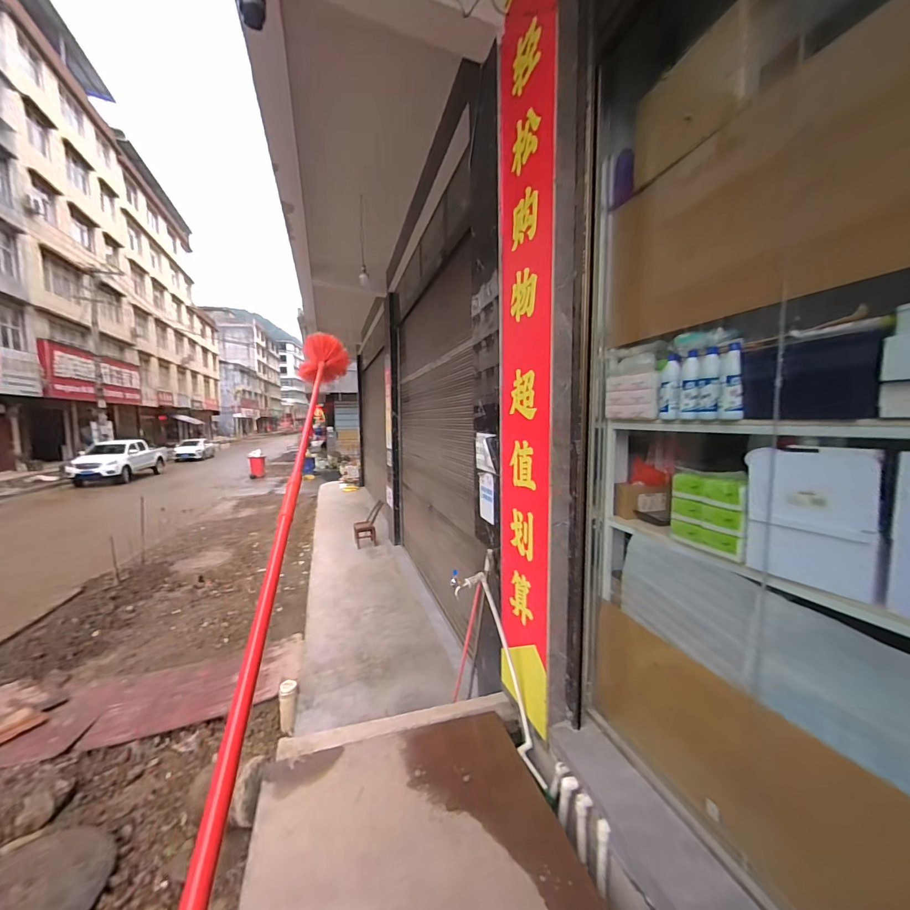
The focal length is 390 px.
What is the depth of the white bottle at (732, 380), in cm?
117.2
